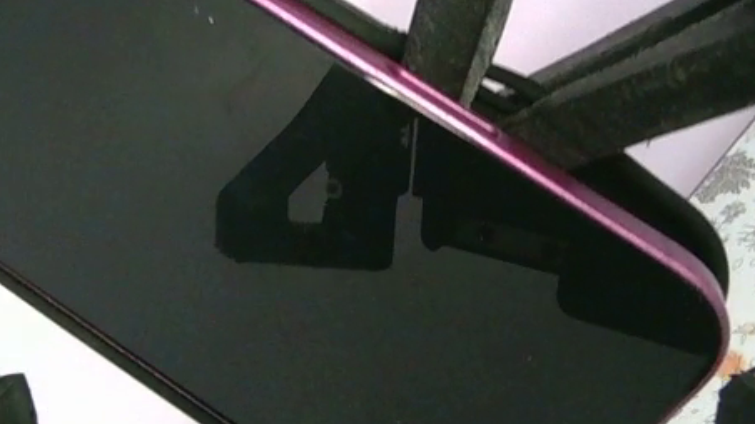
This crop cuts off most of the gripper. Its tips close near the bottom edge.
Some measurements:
Q1. For a student exercise: find the displacement, in the gripper frame, from the fingertips to the phone. Reply in plain English.
A1. The hand-frame displacement from the fingertips to the phone is 0.022m left, 0.017m up and 0.026m forward.

